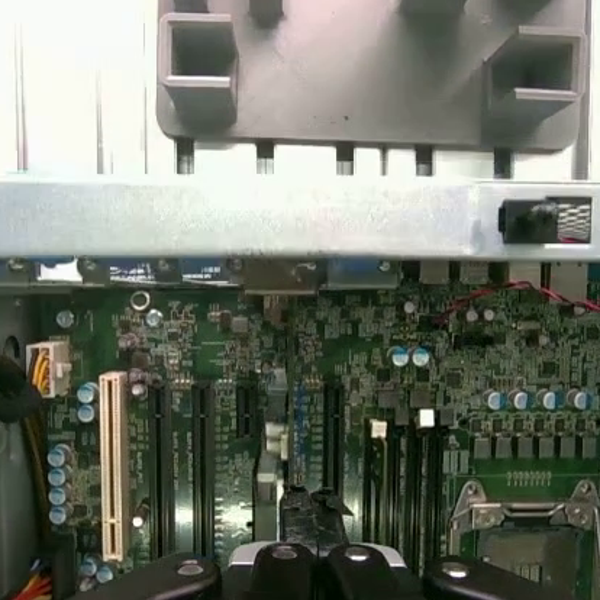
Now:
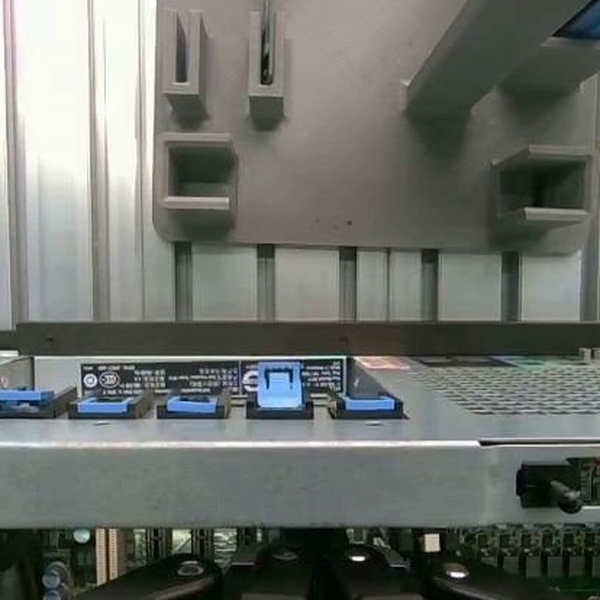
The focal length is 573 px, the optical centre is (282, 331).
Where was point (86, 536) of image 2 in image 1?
[90, 416]
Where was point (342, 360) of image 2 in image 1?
hidden
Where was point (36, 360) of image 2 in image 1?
hidden
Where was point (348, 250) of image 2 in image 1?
[345, 147]
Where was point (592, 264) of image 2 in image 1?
[581, 160]
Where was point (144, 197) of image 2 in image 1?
[148, 95]
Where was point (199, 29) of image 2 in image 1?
out of view
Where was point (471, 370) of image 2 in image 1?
hidden
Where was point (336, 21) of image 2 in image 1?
out of view
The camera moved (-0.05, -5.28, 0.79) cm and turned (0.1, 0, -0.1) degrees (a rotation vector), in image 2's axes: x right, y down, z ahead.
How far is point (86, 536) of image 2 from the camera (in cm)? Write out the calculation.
Match in image 1: (90, 416)
Lens distortion: small
Corrected for the turn = (90, 416) rotated by (-0.1, 0, 0.1) degrees = (90, 417)
Parallax in y = 417 − 536 = -119 px
Pixels from centre = 417 − 331 = 86 px
Depth = (focal length × move down − pixels from centre × move ahead) ÷ parallax = (573 × (-5.28) − 86 × 0.79) ÷ (-119) = (-3025.44 − 67.94) ÷ (-119) = -3093.38 ÷ (-119) = 26.0 cm
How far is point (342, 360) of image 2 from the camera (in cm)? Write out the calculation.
Match in image 1: hidden, so can't triangulate
Depth by eye ≈ 25.9 cm
